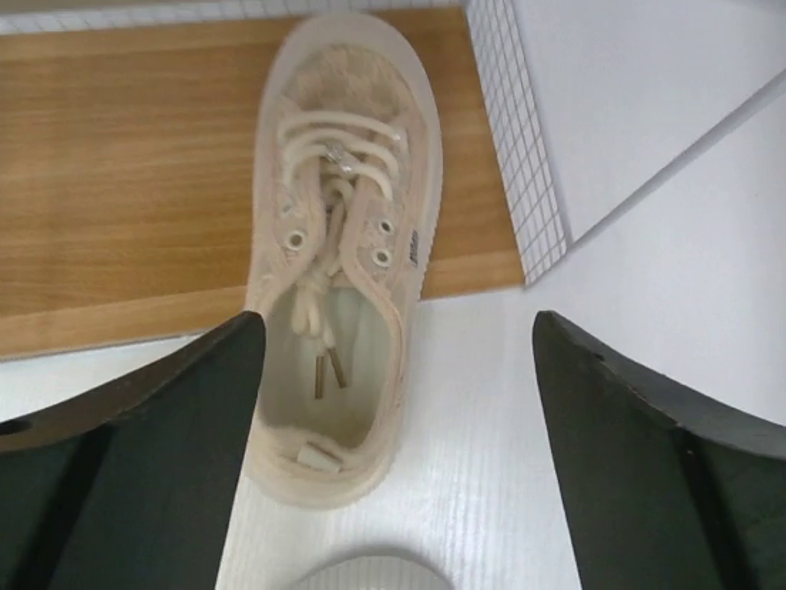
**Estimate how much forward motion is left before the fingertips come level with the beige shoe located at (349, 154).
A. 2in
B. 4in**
B

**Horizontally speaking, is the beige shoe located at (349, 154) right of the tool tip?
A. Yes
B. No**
B

